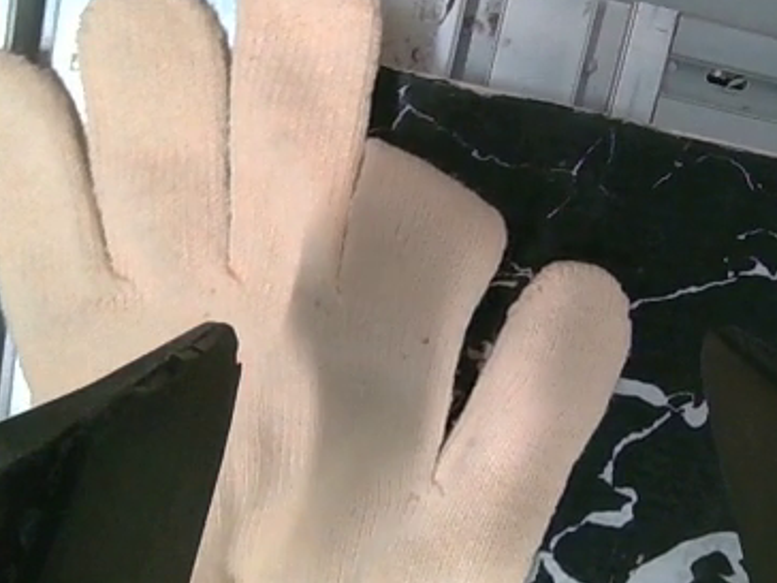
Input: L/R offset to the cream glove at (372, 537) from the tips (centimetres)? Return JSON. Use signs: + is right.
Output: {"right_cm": -2.1}
